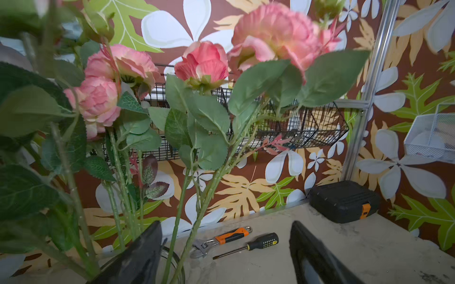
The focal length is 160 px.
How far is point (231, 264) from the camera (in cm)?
40.1
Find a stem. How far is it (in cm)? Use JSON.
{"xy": [56, 132], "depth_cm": 11.4}
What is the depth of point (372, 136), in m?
0.680
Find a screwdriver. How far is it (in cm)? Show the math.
Position in the image: (267, 240)
Endpoints: (212, 258), (277, 237)
Size in the image = sqrt((277 - 212)^2 + (258 - 237)^2) = 68 px
True size ≈ 18.8 cm
Distance = focal length * true size / size in the image = 160 * 18.8 / 68 = 44.2 cm
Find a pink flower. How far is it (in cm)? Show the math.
Position in the image: (97, 91)
Endpoints: (92, 77), (105, 126)
Size in the image = sqrt((105 - 92)^2 + (126 - 77)^2) = 51 px
True size ≈ 4.8 cm
Distance = focal length * true size / size in the image = 160 * 4.8 / 51 = 15.1 cm
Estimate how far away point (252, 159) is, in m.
0.547
